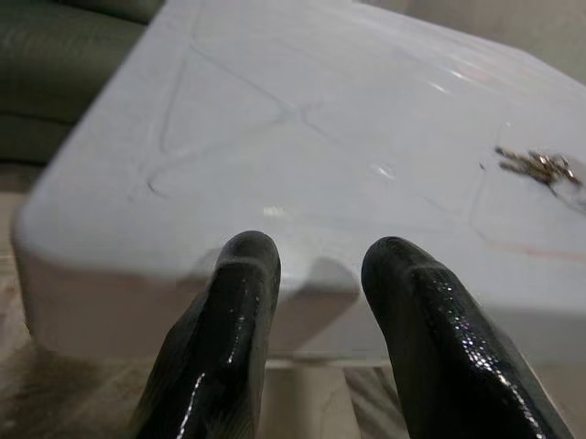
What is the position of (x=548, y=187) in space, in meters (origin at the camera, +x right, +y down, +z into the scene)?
(0.173, -0.022, 0.252)

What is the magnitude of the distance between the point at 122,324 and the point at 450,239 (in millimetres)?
140

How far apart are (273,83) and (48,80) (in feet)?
2.84

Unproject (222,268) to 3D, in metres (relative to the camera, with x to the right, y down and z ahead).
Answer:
(-0.016, 0.010, 0.078)

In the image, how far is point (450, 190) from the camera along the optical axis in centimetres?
20.8

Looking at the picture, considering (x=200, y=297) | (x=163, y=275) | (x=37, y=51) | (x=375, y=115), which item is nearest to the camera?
(x=200, y=297)

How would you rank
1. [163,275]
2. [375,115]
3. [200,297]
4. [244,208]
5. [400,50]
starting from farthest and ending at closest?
[400,50]
[375,115]
[244,208]
[163,275]
[200,297]

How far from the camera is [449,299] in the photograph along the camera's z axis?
68mm

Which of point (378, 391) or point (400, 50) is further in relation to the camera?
point (378, 391)

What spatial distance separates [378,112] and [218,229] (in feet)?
0.61

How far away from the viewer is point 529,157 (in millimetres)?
279

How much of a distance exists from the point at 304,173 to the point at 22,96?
1002 mm

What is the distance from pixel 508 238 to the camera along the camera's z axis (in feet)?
0.61

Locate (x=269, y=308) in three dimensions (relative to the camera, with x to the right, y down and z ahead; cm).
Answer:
(-0.6, 1.9, 7.9)

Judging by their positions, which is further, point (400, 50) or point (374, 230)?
point (400, 50)

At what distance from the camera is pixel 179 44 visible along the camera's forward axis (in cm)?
27.0

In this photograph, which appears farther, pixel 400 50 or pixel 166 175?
pixel 400 50

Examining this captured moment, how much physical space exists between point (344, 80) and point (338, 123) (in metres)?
0.09

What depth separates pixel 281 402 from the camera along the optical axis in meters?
0.83

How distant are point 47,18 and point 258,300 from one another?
48.54 inches

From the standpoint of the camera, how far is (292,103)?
0.24 meters

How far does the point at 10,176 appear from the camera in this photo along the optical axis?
1001 mm

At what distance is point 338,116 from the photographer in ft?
0.80
